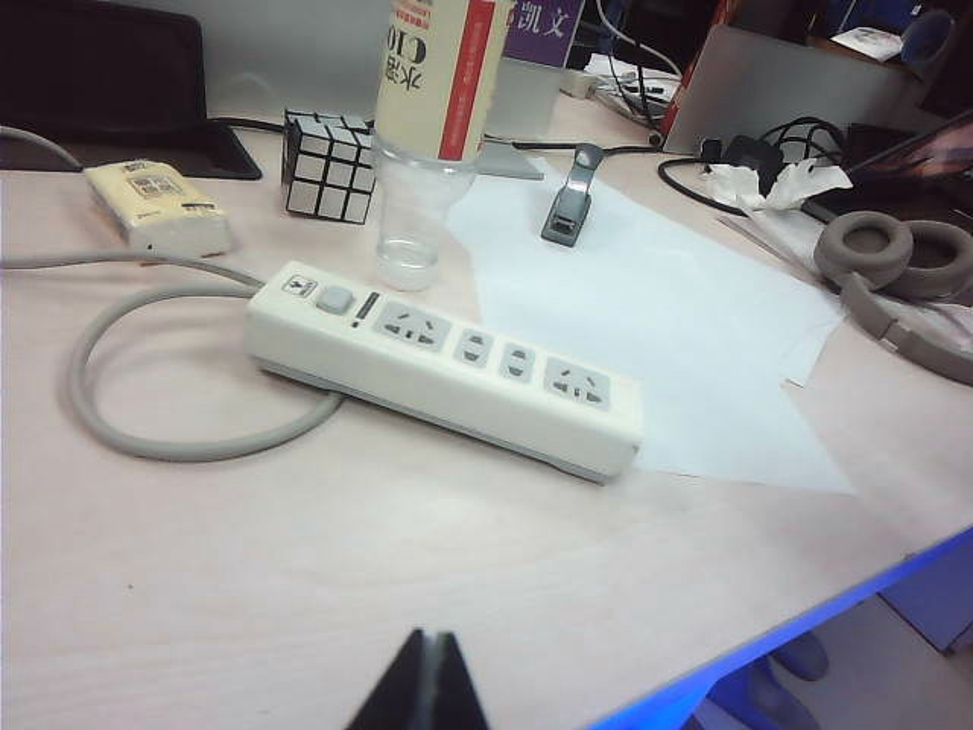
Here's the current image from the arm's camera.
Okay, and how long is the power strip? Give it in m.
0.194 m.

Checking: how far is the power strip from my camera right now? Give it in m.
0.323 m.

